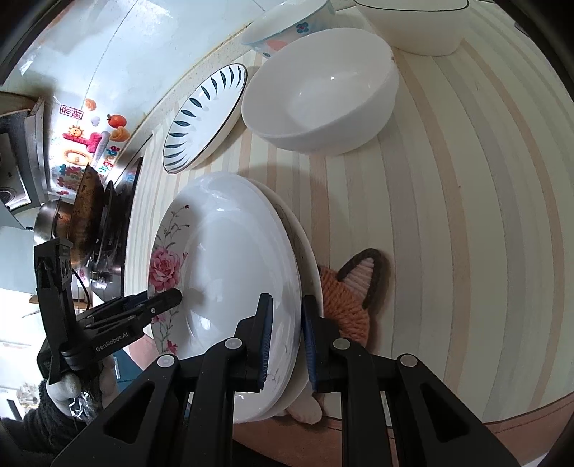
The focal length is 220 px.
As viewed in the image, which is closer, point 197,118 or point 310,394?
point 310,394

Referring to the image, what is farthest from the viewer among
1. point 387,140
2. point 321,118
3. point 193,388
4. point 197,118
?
point 197,118

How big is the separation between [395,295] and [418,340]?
3.3 cm

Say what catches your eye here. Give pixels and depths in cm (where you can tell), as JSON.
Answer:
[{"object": "dark-rimmed white bowl", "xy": [412, 25]}, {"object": "knitted fox mat", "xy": [352, 294], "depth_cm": 13.5}]

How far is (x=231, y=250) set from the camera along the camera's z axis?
170mm

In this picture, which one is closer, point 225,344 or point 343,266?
point 225,344

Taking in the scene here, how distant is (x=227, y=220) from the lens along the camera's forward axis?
0.175 meters

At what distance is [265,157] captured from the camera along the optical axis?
192 millimetres

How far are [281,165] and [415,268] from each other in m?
0.131

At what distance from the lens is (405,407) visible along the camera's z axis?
0.046m

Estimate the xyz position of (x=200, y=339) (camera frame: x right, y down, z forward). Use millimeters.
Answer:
(-78, 89, 181)

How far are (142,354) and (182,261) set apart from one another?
27.1 centimetres

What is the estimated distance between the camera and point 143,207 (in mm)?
361

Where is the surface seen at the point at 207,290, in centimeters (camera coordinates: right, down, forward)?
(-6.6, 4.0, 18.0)

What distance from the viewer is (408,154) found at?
0.123m

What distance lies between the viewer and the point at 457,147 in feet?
0.338

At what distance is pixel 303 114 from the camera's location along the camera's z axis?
168mm

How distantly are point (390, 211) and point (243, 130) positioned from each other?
17.5 centimetres
